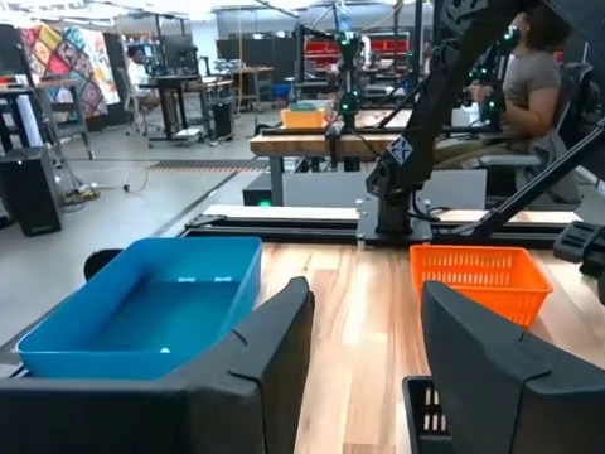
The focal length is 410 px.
What's the camera depth reading for the spot at pixel <303, 149>?

approx. 1.71 m

In this picture, how far from the camera is the spot at pixel <248, 249>?

approx. 0.59 m

Taking depth into account, what's the distance between the spot at pixel <303, 149> and the spot at pixel <248, 249>?

approx. 1.18 m

Say the depth of the spot at pixel <548, 146>.

approx. 1.71 m

What is the true 3D distance from the spot at pixel <548, 146> to the spot at pixel <110, 344>?

approx. 1.85 m

What distance is the spot at pixel <110, 344> from the camera at?

approx. 0.48 m

